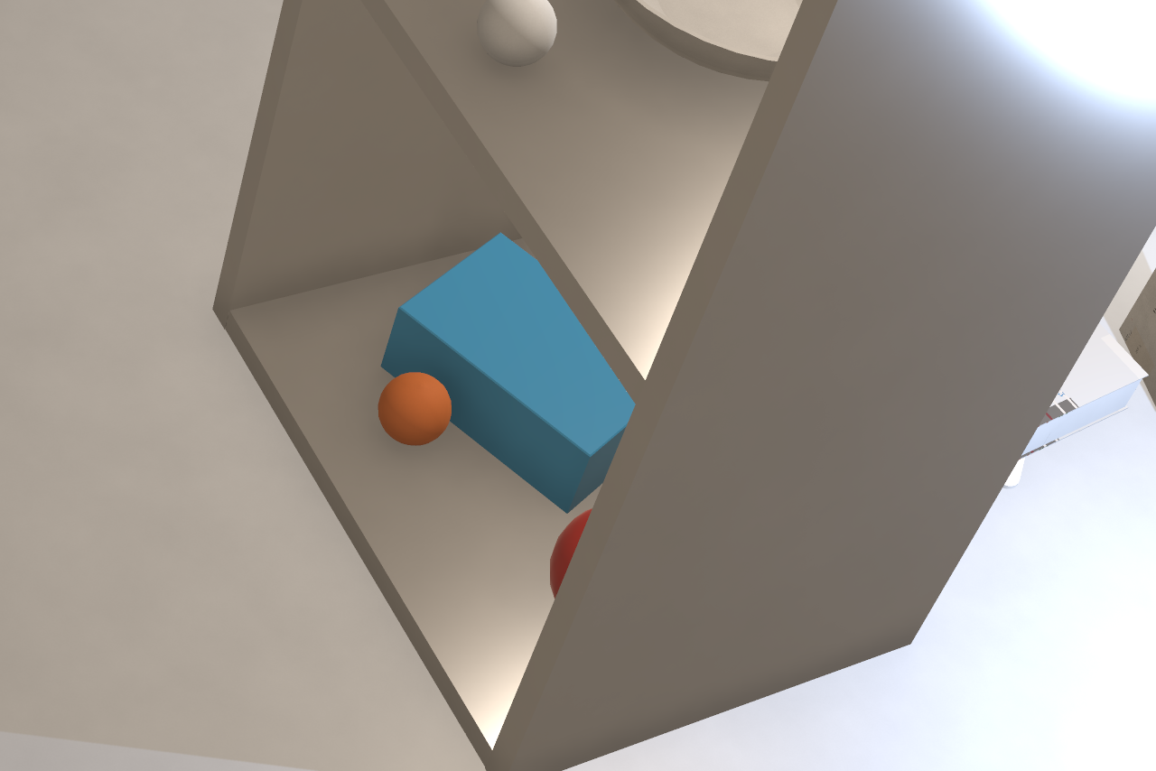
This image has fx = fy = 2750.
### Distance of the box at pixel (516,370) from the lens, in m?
1.59m

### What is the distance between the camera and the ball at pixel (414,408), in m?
1.58m

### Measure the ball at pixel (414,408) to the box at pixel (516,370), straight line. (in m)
0.06m

